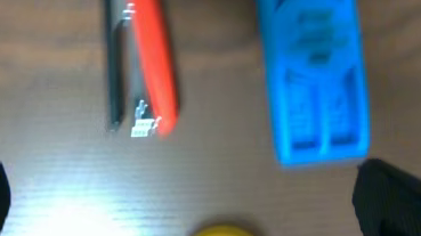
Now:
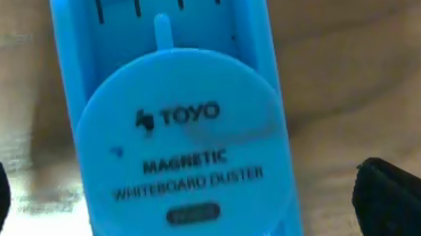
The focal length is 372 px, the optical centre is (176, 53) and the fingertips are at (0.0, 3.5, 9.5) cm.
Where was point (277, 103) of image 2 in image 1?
[353, 15]
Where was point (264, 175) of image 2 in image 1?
[346, 44]
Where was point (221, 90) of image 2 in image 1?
[331, 7]
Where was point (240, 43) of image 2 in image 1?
out of view
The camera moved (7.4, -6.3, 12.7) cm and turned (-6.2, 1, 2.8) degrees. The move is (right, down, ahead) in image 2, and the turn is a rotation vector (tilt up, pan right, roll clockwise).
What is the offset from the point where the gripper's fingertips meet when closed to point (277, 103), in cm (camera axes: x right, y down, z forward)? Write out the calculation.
Match in image 1: (353, 15)
Lens distortion: small
Corrected for the turn = (353, 15) rotated by (6.2, -1, -2.8) degrees = (345, -34)
Disparity in y = -34 - 103 = -137 px
Pixels from centre = -34 - 53 = -87 px
Depth = (focal length · move down - pixels from centre · move ahead) / disparity = (372 · (-6.3) - (-87) · 12.7) / (-137) = (-2343.6 - (-1104.9)) / (-137) = -1238.7 / (-137) = 9.0 cm
Right of the camera = (x - centre x) · depth / focal length = (277 - 176) · 9.0 / 372 = 2.4 cm
Down from the camera = (y - centre y) · depth / focal length = (103 - 53) · 9.0 / 372 = 1.2 cm
From the fingertips = (right, down, depth) - fingertips = (2.4, 1.2, 9.0) - (0.0, 3.5, 9.5) = (2.4, -2.3, -0.5) cm
Between the fingers? no
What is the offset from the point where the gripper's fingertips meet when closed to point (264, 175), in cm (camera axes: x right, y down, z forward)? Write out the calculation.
Match in image 1: (346, 44)
Lens distortion: small
Corrected for the turn = (346, 44) rotated by (6.2, -1, -2.8) degrees = (338, -4)
Disparity in y = -4 - 175 = -179 px
Pixels from centre = -4 - 53 = -57 px
Depth = (focal length · move down - pixels from centre · move ahead) / disparity = (372 · (-6.3) - (-57) · 12.7) / (-179) = (-2343.6 - (-723.9)) / (-179) = -1619.7 / (-179) = 9.0 cm
Right of the camera = (x - centre x) · depth / focal length = (264 - 176) · 9.0 / 372 = 2.1 cm
Down from the camera = (y - centre y) · depth / focal length = (175 - 53) · 9.0 / 372 = 3.0 cm
From the fingertips = (right, down, depth) - fingertips = (2.1, 3.0, 9.0) - (0.0, 3.5, 9.5) = (2.1, -0.5, -0.5) cm
Between the fingers? maybe
